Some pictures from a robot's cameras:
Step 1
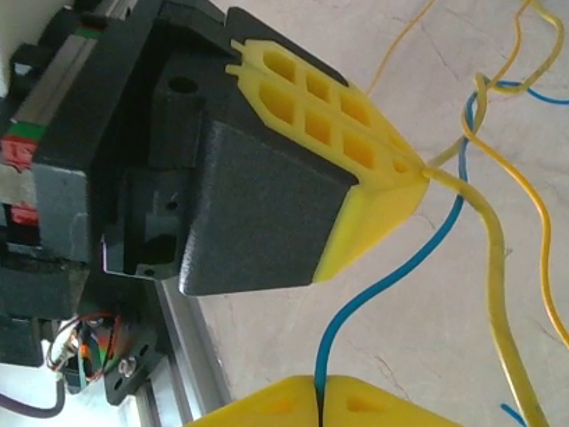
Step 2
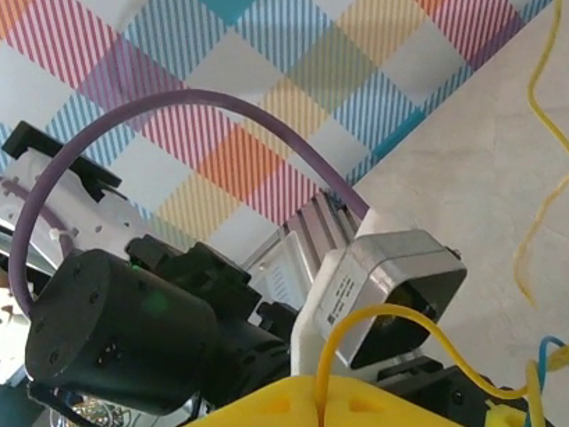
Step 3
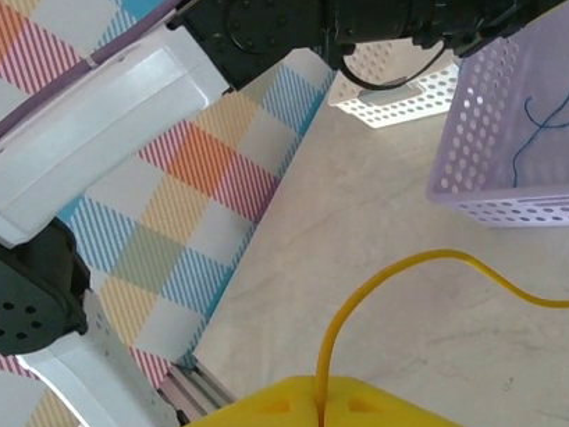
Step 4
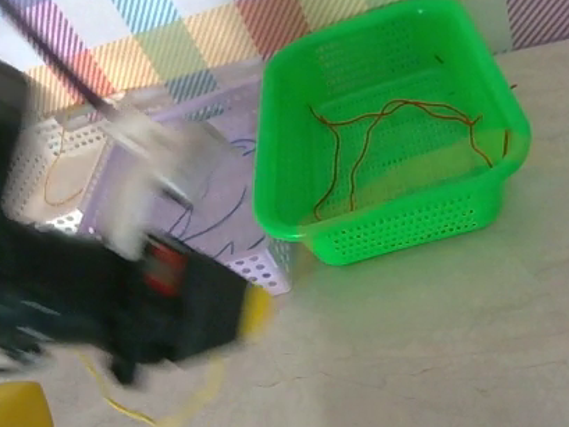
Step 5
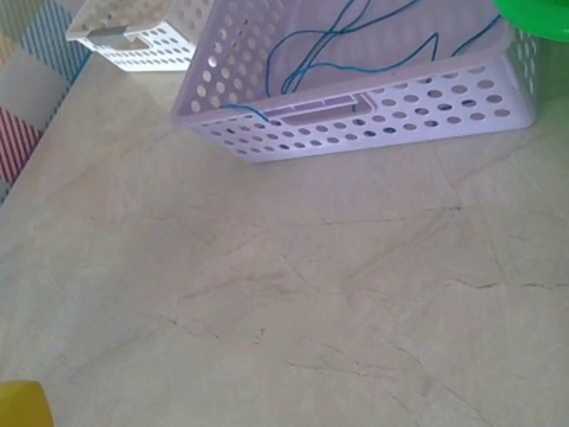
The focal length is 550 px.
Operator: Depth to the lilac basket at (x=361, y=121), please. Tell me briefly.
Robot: Around 35.7cm.
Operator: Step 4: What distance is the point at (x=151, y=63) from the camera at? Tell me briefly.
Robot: 86.2cm or so.
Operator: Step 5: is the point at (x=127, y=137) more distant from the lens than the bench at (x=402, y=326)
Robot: Yes.
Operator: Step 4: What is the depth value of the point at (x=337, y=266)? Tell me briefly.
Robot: Close to 57.2cm.
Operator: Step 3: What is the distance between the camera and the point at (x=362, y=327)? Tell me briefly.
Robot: Around 59.8cm.
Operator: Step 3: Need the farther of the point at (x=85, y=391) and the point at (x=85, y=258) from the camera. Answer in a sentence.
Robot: The point at (x=85, y=258) is farther.
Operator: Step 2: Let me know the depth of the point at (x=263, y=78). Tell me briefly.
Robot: Approximately 67.3cm.
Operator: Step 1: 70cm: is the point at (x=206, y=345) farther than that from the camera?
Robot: No.
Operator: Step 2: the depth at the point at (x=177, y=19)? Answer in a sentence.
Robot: I'd say 61.5cm.
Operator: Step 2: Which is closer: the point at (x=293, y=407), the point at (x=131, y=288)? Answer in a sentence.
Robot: I'd say the point at (x=293, y=407).
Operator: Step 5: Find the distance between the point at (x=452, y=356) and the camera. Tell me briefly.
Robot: 29.1cm.
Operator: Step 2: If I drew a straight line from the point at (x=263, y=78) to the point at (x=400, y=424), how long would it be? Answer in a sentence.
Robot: I'd say 63.2cm.
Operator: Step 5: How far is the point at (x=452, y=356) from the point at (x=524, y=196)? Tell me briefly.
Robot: 10.0cm or so.
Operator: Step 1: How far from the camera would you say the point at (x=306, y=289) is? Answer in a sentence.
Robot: It's about 30.7cm away.
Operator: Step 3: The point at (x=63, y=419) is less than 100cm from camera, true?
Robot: Yes.
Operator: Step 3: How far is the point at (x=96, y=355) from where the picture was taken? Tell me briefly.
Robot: Approximately 42.5cm.
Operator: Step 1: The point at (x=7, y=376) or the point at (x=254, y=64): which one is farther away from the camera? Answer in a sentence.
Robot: That's the point at (x=7, y=376).
